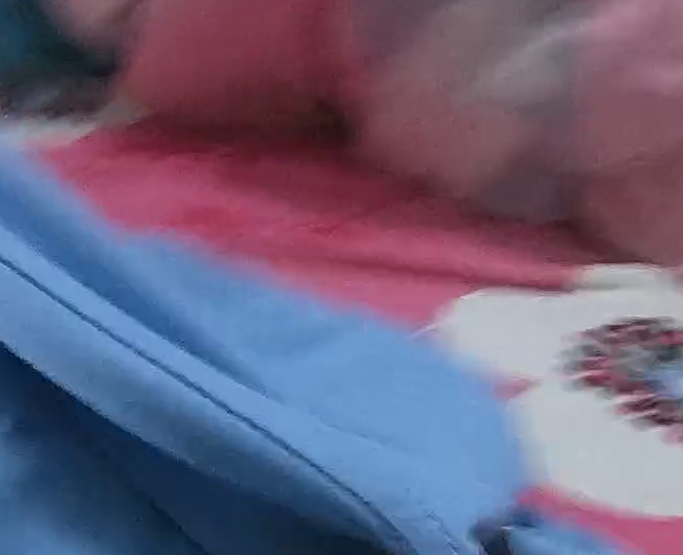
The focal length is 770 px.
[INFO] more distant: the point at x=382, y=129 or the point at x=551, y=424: The point at x=382, y=129.
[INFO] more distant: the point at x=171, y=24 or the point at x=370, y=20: The point at x=171, y=24.
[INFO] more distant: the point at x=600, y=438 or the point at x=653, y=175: The point at x=653, y=175.
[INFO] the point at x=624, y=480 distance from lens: 273 mm.
